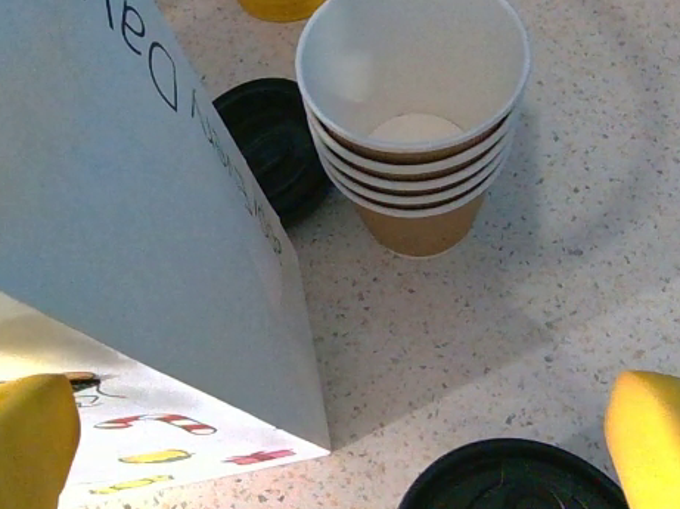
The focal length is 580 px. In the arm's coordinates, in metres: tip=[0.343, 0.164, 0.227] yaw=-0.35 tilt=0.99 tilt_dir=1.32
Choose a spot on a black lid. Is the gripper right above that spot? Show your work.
Black lid: pixel (261, 112)
Spot straight below the gripper: (404, 479)
Error right in the picture ≈ -0.073 m
Error up in the picture ≈ 0.203 m
Picture right, in the arm's axes = (cos(yaw), sin(yaw)) = (cos(-0.35), sin(-0.35)) = (0.939, -0.343)
Picture up, in the arm's axes = (-sin(yaw), cos(yaw)) = (0.343, 0.939)
Move = error right · picture right + error up · picture up = -0.073 · (0.939, -0.343) + 0.203 · (0.343, 0.939) = (0.001, 0.216) m
New position = tip + move = (0.343, 0.164) + (0.001, 0.216) = (0.344, 0.380) m
Distance to move = √(0.001² + 0.216²) = 0.216 m
Lined up (within 0.02 m)? 0.216 ≥ 0.02, so no
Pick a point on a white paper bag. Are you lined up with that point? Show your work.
White paper bag: pixel (52, 157)
Spot straight below the gripper: (404, 479)
Error right in the picture ≈ -0.044 m
Error up in the picture ≈ 0.035 m
Picture right, in the arm's axes = (cos(yaw), sin(yaw)) = (cos(-0.35), sin(-0.35)) = (0.939, -0.343)
Picture up, in the arm's axes = (-sin(yaw), cos(yaw)) = (0.343, 0.939)
Move = error right · picture right + error up · picture up = -0.044 · (0.939, -0.343) + 0.035 · (0.343, 0.939) = (-0.029, 0.048) m
New position = tip + move = (0.343, 0.164) + (-0.029, 0.048) = (0.314, 0.212) m
Distance to move = √((-0.029)² + 0.048²) = 0.056 m
Lined up (within 0.02 m)? 0.056 ≥ 0.02, so no
